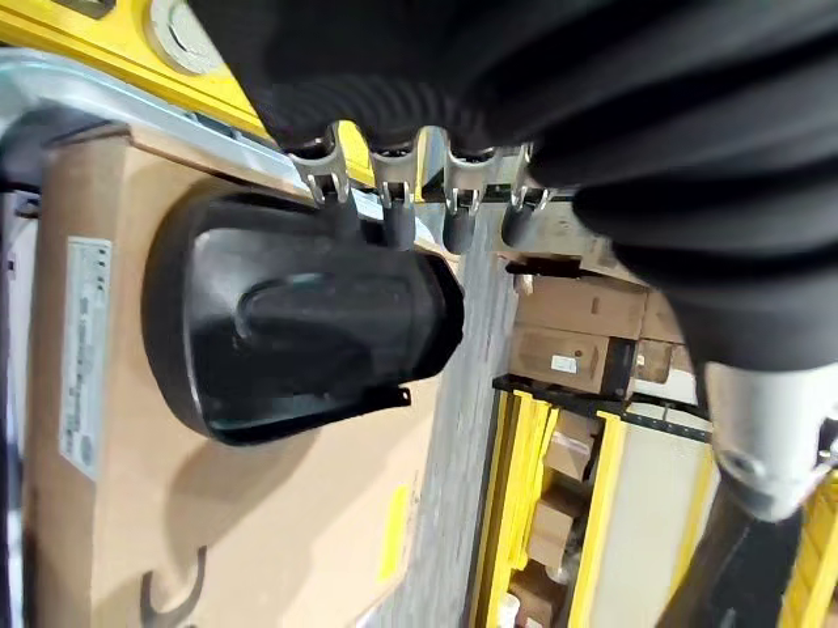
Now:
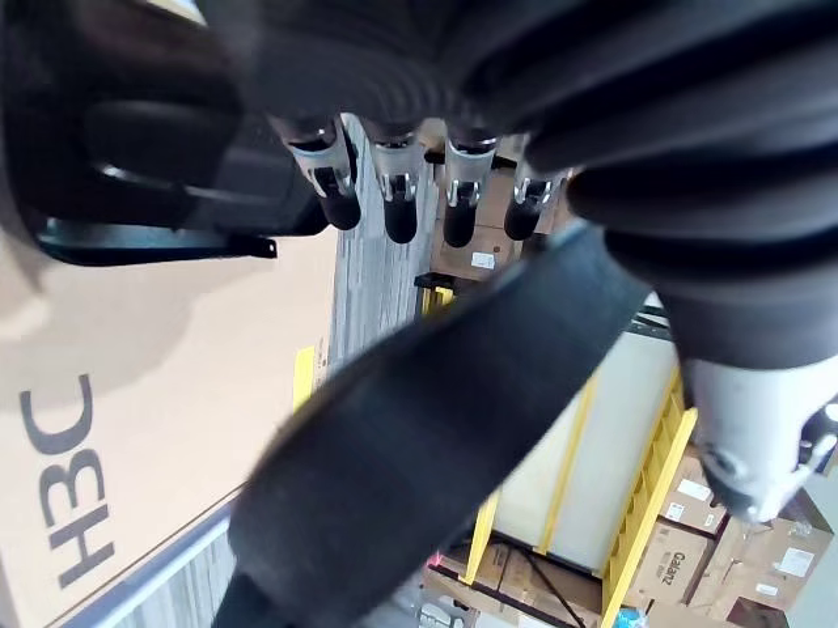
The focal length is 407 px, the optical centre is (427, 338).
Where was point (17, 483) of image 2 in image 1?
out of view
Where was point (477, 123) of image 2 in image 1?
on the gripper
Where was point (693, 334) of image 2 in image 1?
on the gripper
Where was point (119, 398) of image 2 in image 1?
out of view
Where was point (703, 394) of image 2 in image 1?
on the gripper
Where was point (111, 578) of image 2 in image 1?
out of view
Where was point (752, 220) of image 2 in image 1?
on the gripper
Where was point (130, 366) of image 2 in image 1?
out of view
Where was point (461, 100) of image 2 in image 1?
on the gripper
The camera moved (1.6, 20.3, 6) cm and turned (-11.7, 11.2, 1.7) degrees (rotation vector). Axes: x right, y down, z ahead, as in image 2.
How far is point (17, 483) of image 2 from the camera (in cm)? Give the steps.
Match in image 1: out of view, so can't triangulate
Estimated depth ≈ 21.5 cm
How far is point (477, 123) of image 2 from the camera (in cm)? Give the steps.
Match in image 1: it moves with the camera, so can't triangulate
Estimated depth ≈ 6.3 cm
